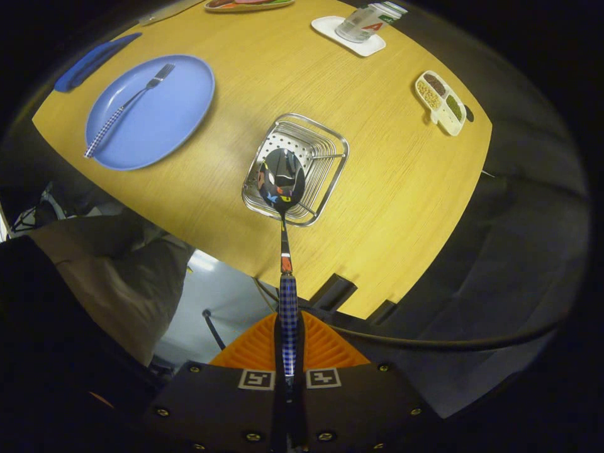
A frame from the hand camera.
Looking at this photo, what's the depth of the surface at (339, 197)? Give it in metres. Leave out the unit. 0.289
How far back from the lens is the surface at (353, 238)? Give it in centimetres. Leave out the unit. 31.5
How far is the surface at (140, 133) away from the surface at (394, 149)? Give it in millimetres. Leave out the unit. 375
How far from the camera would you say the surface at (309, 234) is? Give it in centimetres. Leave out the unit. 29.6
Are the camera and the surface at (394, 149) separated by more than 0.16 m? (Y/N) Y
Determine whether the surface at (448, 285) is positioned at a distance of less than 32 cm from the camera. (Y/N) N
